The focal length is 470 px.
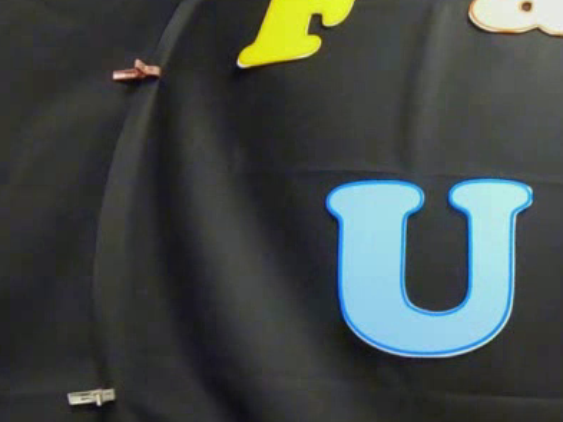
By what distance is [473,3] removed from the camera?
76.8 centimetres

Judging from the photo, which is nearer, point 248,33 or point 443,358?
point 443,358

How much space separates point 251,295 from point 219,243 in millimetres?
125

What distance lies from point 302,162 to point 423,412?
52.0cm

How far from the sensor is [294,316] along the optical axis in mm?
761

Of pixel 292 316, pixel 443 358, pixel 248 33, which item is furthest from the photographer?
pixel 248 33

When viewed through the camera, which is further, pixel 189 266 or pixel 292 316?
pixel 189 266

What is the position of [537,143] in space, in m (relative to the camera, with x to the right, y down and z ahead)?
(0.392, -0.136, 0.643)

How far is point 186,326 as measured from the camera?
0.854m

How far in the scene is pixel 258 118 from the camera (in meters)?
0.892

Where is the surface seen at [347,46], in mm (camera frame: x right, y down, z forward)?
(93, -360, 849)

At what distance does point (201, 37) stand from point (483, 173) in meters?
0.757

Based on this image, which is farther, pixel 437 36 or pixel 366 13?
pixel 366 13

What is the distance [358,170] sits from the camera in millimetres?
768

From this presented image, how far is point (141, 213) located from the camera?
946mm

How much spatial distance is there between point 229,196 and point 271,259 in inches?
6.41

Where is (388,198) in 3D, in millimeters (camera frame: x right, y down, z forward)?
(173, -23, 731)

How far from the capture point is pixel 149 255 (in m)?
0.922

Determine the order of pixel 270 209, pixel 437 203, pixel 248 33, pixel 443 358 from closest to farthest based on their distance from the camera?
1. pixel 443 358
2. pixel 437 203
3. pixel 270 209
4. pixel 248 33

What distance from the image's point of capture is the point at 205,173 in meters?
0.903

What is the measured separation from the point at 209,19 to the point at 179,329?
30.50 inches

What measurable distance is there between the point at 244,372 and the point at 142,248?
1.158ft

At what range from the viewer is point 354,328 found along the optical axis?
0.707m
